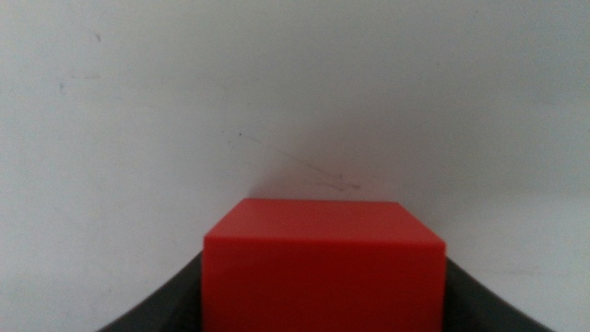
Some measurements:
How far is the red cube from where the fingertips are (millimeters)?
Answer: 30 millimeters.
